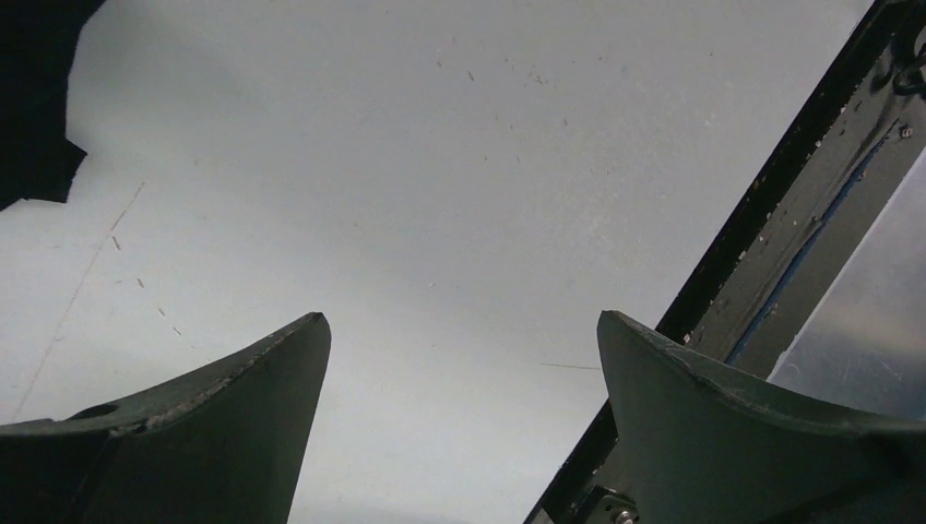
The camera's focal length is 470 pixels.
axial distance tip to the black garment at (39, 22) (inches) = 3.0
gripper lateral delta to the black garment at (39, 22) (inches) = left by 5.4
